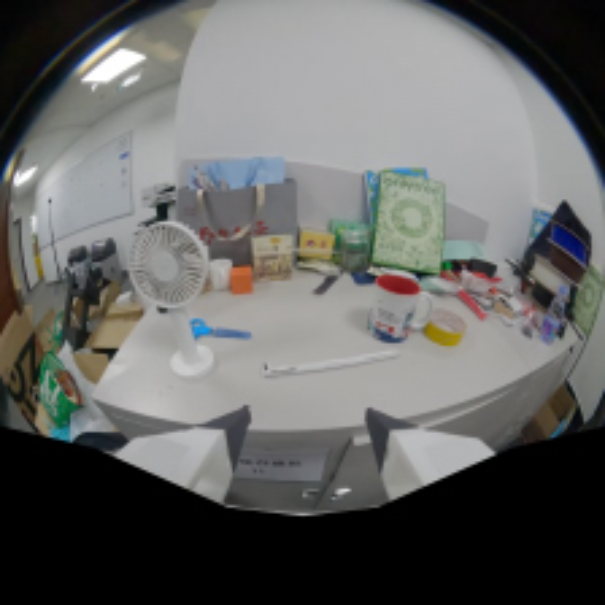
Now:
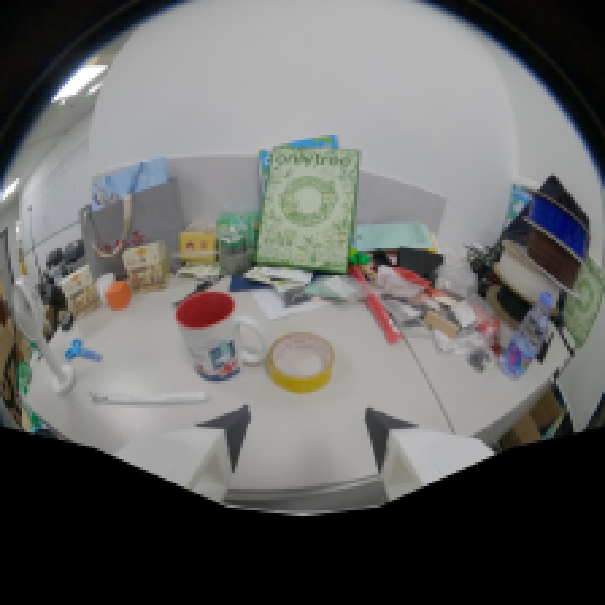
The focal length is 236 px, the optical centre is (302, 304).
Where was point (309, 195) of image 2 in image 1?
[413, 214]
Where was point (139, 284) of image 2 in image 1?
[264, 272]
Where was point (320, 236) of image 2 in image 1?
[422, 246]
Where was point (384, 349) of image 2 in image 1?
[479, 324]
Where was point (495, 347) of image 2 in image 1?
[535, 324]
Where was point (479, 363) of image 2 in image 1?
[528, 333]
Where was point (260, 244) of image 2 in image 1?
[376, 248]
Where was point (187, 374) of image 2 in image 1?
[366, 340]
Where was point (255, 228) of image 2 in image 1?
[368, 235]
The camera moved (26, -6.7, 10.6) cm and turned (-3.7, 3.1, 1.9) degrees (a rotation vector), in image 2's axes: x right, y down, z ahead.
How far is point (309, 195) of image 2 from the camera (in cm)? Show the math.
In image 1: (413, 214)
Lens distortion: too large to triangulate
Depth ~ 47.9 cm
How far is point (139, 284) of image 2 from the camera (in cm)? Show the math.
In image 1: (264, 272)
Lens distortion: too large to triangulate
Depth ~ 46.6 cm
